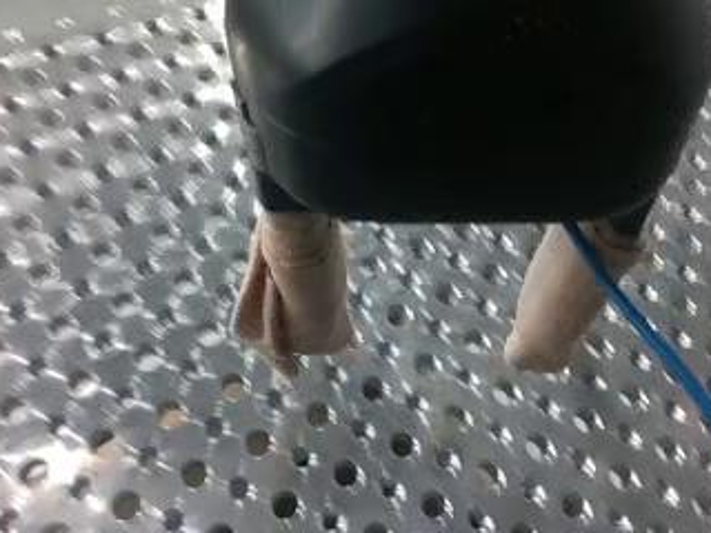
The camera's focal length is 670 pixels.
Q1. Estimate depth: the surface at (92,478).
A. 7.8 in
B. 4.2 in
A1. A.

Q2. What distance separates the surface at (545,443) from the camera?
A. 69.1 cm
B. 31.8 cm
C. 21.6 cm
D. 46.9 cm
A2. C.

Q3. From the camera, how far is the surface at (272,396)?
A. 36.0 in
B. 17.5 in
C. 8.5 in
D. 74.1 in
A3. C.

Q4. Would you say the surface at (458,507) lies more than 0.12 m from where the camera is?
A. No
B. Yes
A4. B.

